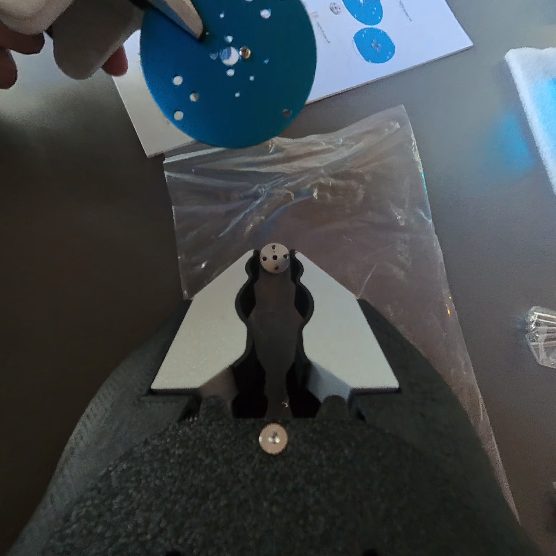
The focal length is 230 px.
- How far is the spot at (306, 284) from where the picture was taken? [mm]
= 103
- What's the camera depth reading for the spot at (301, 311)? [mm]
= 109
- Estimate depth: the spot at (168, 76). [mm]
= 106
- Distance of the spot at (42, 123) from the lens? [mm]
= 158
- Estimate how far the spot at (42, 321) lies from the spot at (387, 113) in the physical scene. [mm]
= 264
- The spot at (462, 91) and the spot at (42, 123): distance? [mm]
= 316
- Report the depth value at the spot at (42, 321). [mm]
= 137
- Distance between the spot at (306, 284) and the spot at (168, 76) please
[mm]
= 113
